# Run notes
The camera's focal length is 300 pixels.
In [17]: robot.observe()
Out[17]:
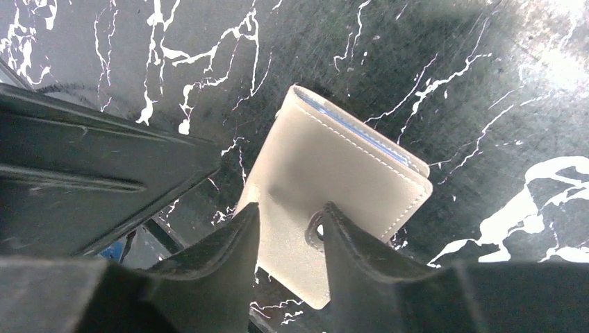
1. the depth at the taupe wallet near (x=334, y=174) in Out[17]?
The z-distance from the camera to the taupe wallet near (x=334, y=174) in Out[17] is 132 mm.
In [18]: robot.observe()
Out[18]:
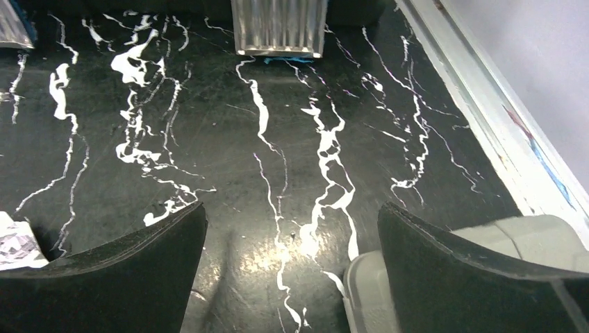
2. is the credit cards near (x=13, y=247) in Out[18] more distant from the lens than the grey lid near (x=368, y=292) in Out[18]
Yes.
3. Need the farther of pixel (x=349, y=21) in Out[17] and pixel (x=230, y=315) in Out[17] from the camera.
Of pixel (x=349, y=21) in Out[17] and pixel (x=230, y=315) in Out[17], the one farther from the camera is pixel (x=349, y=21) in Out[17].
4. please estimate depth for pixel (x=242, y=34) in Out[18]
The distance from the camera to pixel (x=242, y=34) in Out[18] is 221 mm.
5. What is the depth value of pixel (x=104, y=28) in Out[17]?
Pixel (x=104, y=28) in Out[17] is at a depth of 197 mm.
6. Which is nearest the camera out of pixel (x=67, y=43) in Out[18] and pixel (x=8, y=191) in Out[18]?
Of pixel (x=67, y=43) in Out[18] and pixel (x=8, y=191) in Out[18], nearest the camera position is pixel (x=8, y=191) in Out[18].
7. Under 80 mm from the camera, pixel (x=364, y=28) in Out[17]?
No.
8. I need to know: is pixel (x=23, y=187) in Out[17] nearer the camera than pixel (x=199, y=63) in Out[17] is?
Yes.
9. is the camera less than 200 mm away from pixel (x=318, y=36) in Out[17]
Yes.
